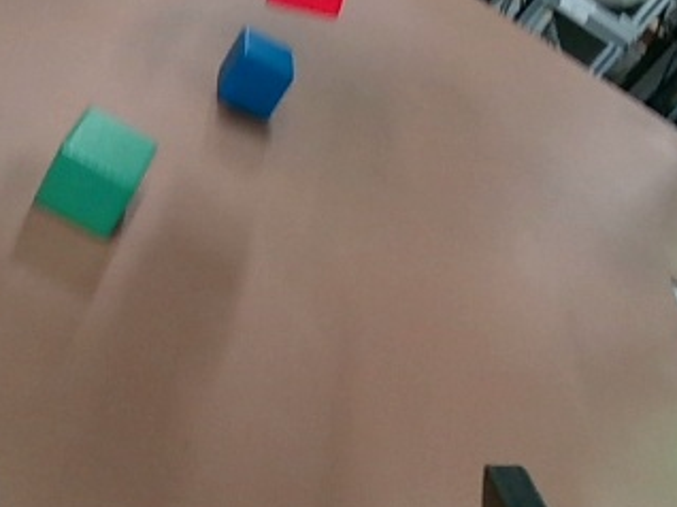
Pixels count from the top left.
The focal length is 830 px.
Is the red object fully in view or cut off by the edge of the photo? The red object is cut off by the top edge of the photo.
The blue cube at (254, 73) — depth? 68.6 centimeters.
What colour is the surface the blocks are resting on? The surface is a pinkish brown.
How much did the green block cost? The photo can't show what the green block cost, so I can't tell.
